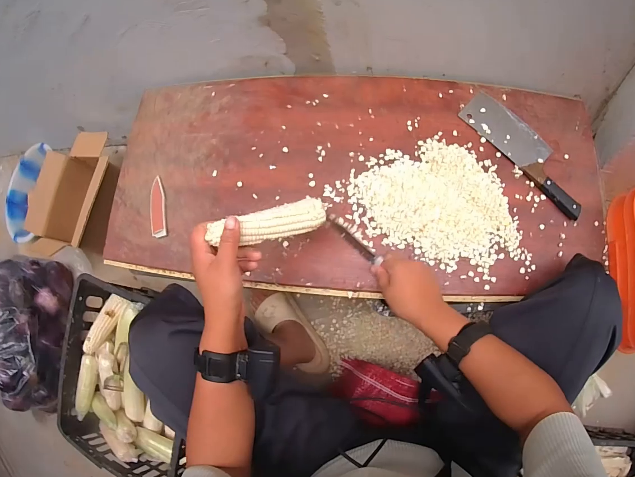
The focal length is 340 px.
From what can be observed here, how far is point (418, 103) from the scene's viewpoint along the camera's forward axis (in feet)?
1.867

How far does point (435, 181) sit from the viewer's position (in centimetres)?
52.8

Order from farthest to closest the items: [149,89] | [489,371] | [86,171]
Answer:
[86,171] > [149,89] > [489,371]

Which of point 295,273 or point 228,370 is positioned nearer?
point 228,370

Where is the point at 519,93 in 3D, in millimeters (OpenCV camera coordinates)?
(401, -277, 547)

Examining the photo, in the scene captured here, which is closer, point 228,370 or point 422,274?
point 228,370

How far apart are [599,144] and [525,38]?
353 millimetres

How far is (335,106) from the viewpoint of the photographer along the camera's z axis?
589mm

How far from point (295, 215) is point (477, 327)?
0.878 ft

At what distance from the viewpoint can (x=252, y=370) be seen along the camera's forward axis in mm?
358

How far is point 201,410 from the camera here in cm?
34.8

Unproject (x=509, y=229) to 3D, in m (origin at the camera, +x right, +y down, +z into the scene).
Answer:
(0.319, -0.009, 0.508)

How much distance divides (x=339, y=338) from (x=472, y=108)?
1.878 feet

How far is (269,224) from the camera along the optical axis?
1.340ft

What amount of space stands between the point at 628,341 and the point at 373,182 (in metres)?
0.555

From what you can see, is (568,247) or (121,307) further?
(121,307)

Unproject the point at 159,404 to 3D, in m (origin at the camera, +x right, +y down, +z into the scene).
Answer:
(-0.207, 0.225, 0.383)

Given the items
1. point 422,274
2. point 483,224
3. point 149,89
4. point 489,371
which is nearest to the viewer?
point 489,371

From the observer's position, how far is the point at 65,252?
0.916m

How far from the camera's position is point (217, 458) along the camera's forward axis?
328mm

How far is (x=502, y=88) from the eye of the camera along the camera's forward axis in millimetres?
555

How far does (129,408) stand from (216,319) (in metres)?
0.563

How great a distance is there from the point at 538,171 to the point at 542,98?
17.5 cm
